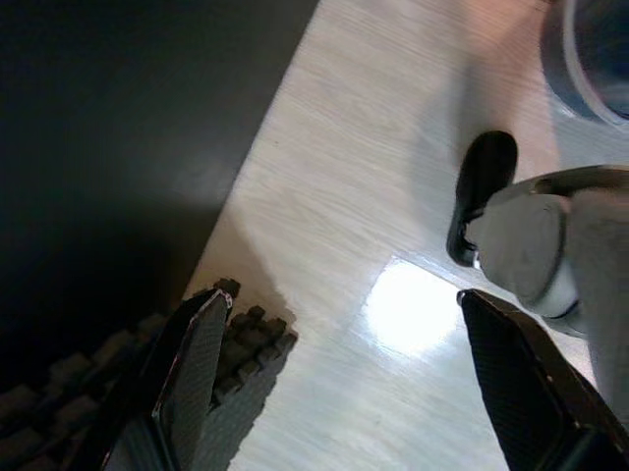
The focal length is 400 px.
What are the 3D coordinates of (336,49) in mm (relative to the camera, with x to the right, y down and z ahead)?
(26, -261, 561)

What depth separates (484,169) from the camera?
1.692ft

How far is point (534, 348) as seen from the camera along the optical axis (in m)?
0.08

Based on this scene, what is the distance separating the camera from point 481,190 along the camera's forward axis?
512mm

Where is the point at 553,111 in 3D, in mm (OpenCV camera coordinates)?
(318, -167, 537)

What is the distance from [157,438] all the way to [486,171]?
522 millimetres

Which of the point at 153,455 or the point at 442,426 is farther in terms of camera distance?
the point at 442,426

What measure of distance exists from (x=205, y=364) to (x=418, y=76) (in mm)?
560

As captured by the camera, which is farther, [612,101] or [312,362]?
[312,362]

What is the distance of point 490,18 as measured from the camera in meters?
0.53

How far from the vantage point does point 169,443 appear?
0.234 ft

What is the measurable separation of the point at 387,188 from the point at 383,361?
271mm

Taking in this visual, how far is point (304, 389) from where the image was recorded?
2.196ft

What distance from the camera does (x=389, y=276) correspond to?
603 millimetres

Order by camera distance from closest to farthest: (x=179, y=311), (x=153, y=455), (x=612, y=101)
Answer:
(x=153, y=455) → (x=179, y=311) → (x=612, y=101)

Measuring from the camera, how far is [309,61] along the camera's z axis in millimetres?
570

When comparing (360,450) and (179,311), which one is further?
(360,450)

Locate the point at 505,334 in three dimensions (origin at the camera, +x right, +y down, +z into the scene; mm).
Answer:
(49, 26, 105)

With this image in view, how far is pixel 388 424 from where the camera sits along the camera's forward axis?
660 millimetres

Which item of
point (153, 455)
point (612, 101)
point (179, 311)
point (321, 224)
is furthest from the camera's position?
point (321, 224)

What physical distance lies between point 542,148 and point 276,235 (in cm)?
40.5

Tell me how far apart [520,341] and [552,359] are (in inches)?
0.41

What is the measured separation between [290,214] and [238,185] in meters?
0.09
